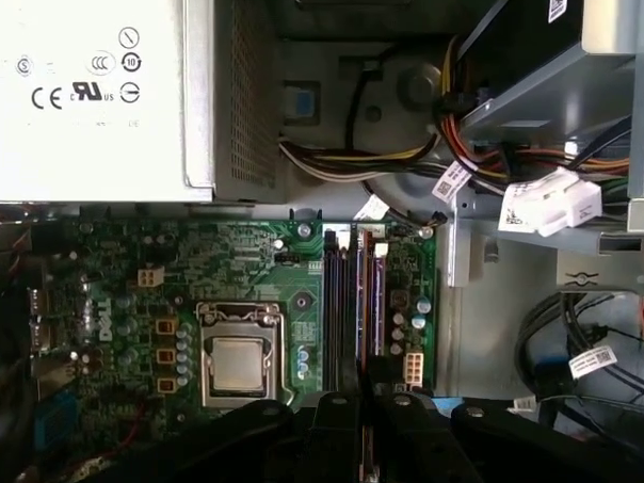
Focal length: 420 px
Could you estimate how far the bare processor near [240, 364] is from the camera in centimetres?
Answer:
25.5 centimeters.
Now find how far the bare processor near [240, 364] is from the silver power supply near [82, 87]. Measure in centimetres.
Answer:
18.6 centimeters.
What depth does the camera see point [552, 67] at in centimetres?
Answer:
11.8 centimeters.
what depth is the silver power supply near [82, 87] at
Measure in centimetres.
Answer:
10.8 centimeters.
